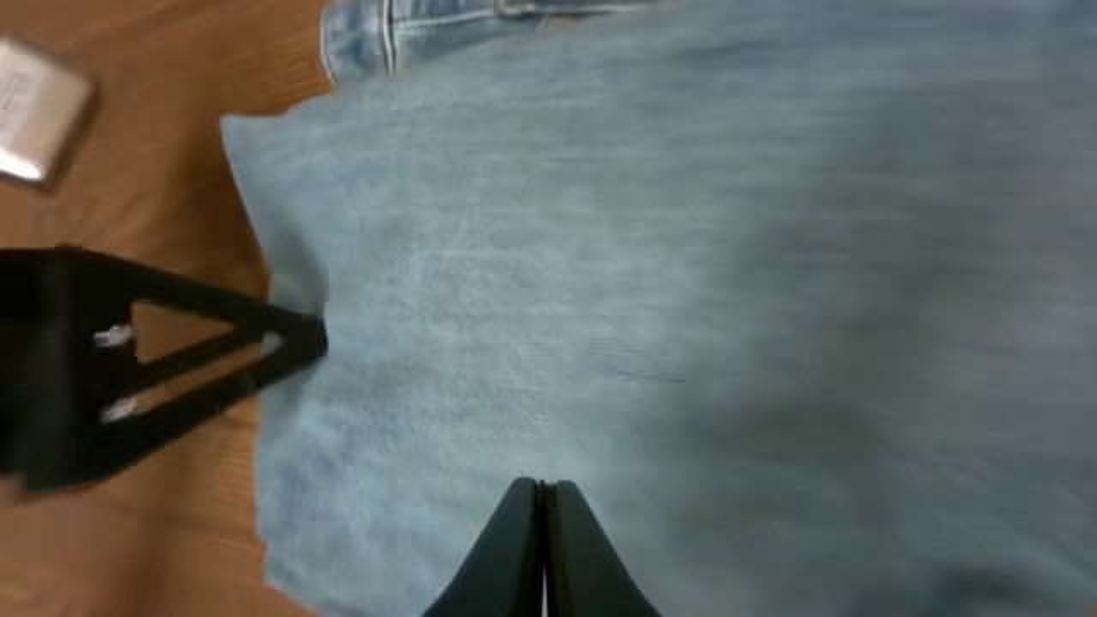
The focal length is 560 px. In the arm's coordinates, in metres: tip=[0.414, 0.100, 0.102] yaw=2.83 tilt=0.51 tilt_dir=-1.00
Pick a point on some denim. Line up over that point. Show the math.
Denim: pixel (679, 239)
Going straight down, the gripper lands at: (641, 406)
Offset right in the picture ≈ 0.010 m
Offset up in the picture ≈ 0.046 m
Picture right, in the arm's axes = (cos(yaw), sin(yaw)) = (cos(2.83), sin(2.83)) = (-0.952, 0.307)
Picture up, in the arm's axes = (-sin(yaw), cos(yaw)) = (-0.307, -0.952)
Move = offset right * picture right + offset up * picture up = 0.010 * (-0.952, 0.307) + 0.046 * (-0.307, -0.952) = (-0.024, -0.041) m
Goal = tip + move = (0.414, 0.100) + (-0.024, -0.041) = (0.390, 0.059) m
Distance to move = sqrt((-0.024)^2 + (-0.041)^2) = 0.048 m
Already lined up (within 0.02 m)? 0.048 >= 0.02, so no
